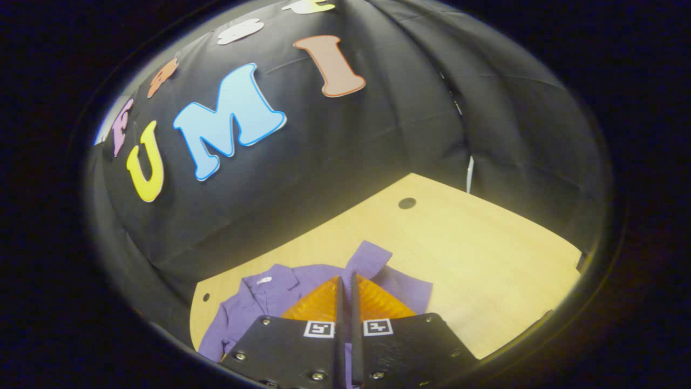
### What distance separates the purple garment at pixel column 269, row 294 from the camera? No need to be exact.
360 mm

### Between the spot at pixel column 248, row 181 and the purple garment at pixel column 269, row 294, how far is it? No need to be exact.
365 mm

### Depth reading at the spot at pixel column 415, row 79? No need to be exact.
435 mm

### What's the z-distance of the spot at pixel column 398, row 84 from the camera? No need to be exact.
442 mm

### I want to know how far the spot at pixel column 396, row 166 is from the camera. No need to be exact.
583 mm

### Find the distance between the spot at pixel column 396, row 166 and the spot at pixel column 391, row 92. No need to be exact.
299 mm

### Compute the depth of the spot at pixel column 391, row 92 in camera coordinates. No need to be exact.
457 mm

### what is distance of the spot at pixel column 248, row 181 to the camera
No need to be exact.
448 mm

